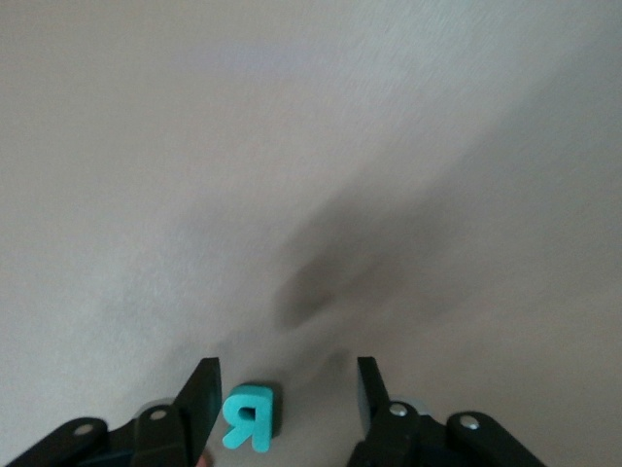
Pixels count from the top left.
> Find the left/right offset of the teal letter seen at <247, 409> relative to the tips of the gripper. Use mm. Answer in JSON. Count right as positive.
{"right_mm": -24}
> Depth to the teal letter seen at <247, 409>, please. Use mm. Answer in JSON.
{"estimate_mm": 201}
